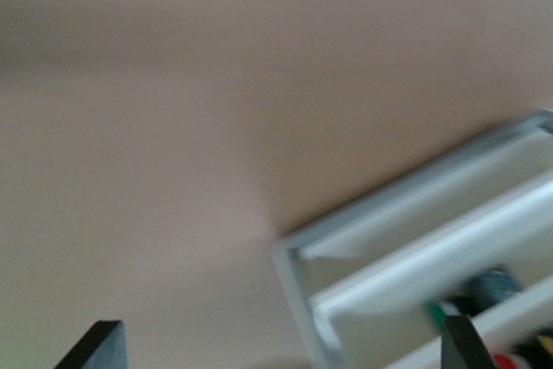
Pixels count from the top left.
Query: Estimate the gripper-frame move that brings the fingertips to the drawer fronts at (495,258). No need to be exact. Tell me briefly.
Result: Shift 0.16 meters right, 0.08 meters down and 0.29 meters forward.
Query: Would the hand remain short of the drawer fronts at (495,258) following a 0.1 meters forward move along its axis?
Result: yep
